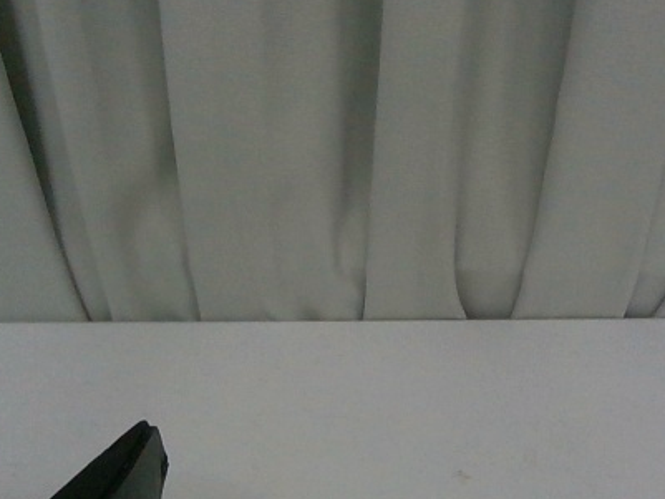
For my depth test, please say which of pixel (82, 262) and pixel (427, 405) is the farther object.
pixel (82, 262)
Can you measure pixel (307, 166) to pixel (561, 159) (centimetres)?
17.7 centimeters
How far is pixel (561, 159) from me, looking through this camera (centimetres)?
45.5 centimeters
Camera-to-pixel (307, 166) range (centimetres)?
47.7 centimeters
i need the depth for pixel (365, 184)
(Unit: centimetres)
48.9 centimeters
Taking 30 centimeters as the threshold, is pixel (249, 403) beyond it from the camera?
yes
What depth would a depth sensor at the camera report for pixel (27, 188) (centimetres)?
50.4 centimeters
